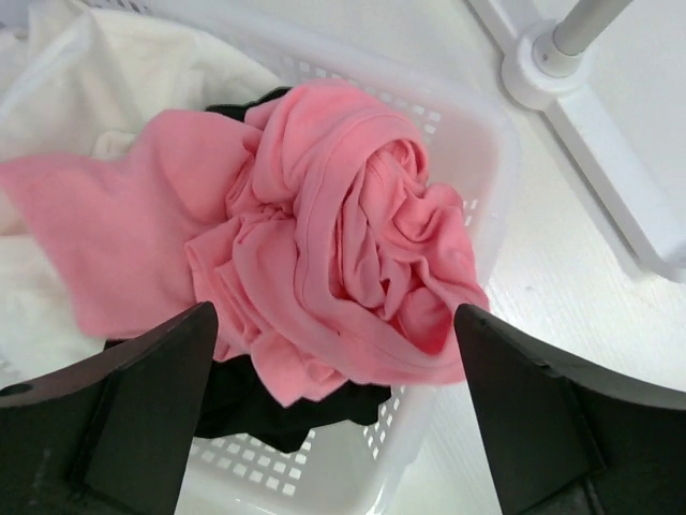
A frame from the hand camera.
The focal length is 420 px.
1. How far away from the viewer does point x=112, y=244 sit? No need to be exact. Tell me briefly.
19 cm, roughly.
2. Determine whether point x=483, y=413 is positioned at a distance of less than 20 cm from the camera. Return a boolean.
True
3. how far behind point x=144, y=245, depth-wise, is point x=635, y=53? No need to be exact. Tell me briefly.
I'd say 13 cm.
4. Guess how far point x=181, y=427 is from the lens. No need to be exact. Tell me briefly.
I'd estimate 11 cm.
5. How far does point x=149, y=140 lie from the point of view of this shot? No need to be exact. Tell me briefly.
Close to 20 cm.
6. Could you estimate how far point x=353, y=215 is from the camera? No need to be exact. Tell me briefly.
It's 20 cm away.
